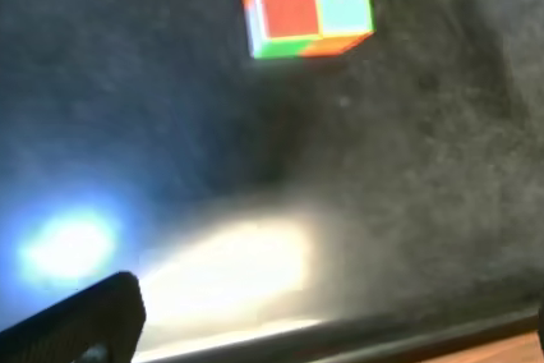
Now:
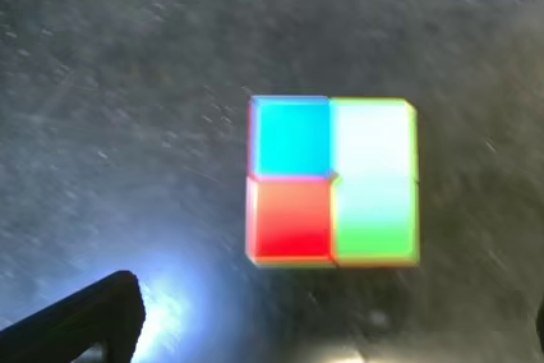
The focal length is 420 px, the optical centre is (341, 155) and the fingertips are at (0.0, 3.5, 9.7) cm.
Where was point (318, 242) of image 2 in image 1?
[309, 25]
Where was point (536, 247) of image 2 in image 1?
[442, 42]
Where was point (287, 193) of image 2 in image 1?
out of view
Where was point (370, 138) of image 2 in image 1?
out of view
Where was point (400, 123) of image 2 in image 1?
out of view
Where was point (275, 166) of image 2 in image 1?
out of view
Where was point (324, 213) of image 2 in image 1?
[311, 4]
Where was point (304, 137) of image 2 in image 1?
out of view
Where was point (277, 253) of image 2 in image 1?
[283, 34]
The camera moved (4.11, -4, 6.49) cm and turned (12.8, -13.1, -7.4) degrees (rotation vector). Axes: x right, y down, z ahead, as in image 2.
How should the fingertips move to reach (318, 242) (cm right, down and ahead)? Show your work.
Match in image 1: (309, 25)
Lens distortion: small
With the camera's turn undone = (309, 25) rotated by (-12.8, 13.1, 7.4) degrees = (416, 125)
Parallax in y = 125 - 242 = -117 px
Pixels from centre = 125 - 155 = -30 px
Depth = (focal length × move down - pixels from centre × move ahead) / parallax = (420 × (-4) - (-30) × 6.49) / (-117) = (-1680 - (-194.7)) / (-117) = -1485.3 / (-117) = 12.7 cm
Right of the camera = (x - centre x) × depth / focal length = (318 - 341) × 12.7 / 420 = -0.7 cm
Down from the camera = (y - centre y) × depth / focal length = (242 - 155) × 12.7 / 420 = 2.6 cm
Offset = (right, down, depth) - fingertips = (-0.7, 2.6, 12.7) - (0.0, 3.5, 9.7) = (-0.7, -0.9, 3.0) cm
Between the fingers? no
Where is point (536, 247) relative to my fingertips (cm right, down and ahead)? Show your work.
Match in image 1: (442, 42)
Lens distortion: small
With the camera's turn undone = (442, 42) rotated by (-12.8, 13.1, 7.4) degrees = (555, 154)
Parallax in y = 154 - 247 = -93 px
Pixels from centre = 154 - 155 = -1 px
Depth = (focal length × move down - pixels from centre × move ahead) / parallax = (420 × (-4) - (-1) × 6.49) / (-93) = (-1680 - (-6.49)) / (-93) = -1673.51 / (-93) = 18.0 cm
Right of the camera ≈ 8.5 cm
Down from the camera ≈ 4.0 cm
Offset = (right, down, depth) - fingertips = (8.5, 4.0, 18.0) - (0.0, 3.5, 9.7) = (8.5, 0.5, 8.3) cm
Between the fingers? no
